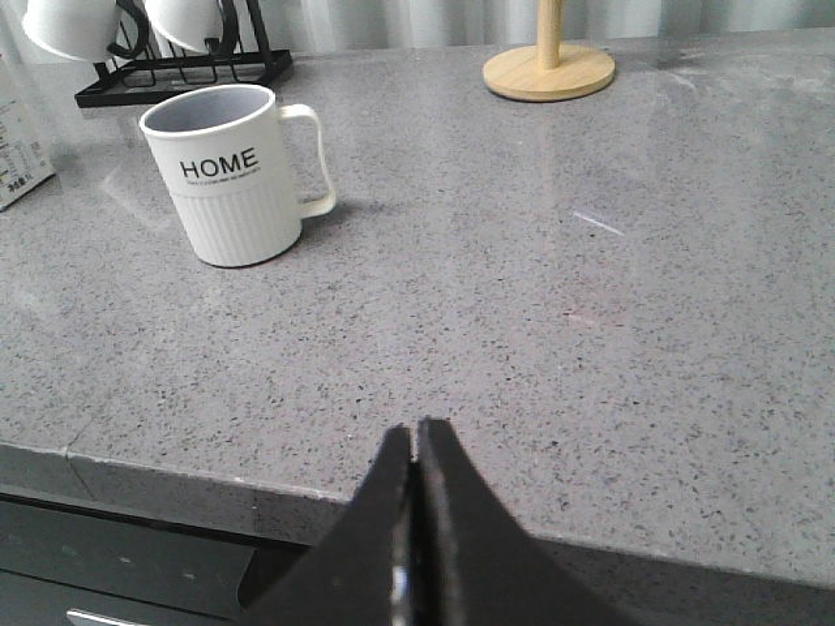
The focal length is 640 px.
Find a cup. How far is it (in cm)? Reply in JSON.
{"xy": [215, 142], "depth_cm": 37.3}
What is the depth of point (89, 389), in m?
0.348
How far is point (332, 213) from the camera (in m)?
0.476
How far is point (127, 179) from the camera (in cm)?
56.9
